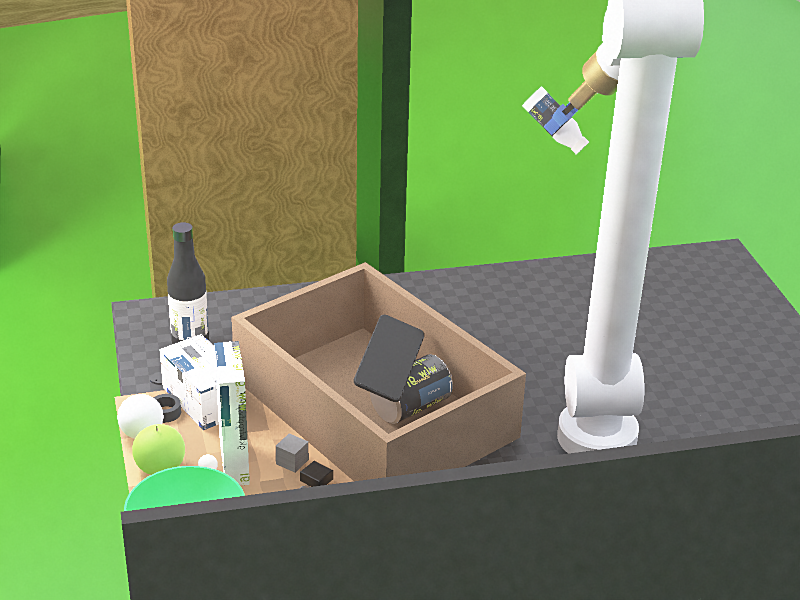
Operator: Distance of the box at pixel [192, 378] from the lens in m? Return JSON.
Robot: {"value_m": 2.12}
Operator: Which sits closer to the camera, point [412, 459] or point [733, 133], in this frame? Return JSON.
Robot: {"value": "point [412, 459]"}
Operator: What's the depth of the can at pixel [417, 390] in this frame in m? Return JSON.
Robot: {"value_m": 2.13}
Operator: Estimate the camera's range to the block at pixel [316, 474]. (in m) Return JSON.
Robot: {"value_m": 2.03}
Operator: what is distance of point [467, 420] to the camera
(in m) Return JSON.
Robot: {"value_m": 2.03}
Operator: Can you tell how far point [348, 86] is from the camera in m? Return JSON.
Robot: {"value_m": 3.27}
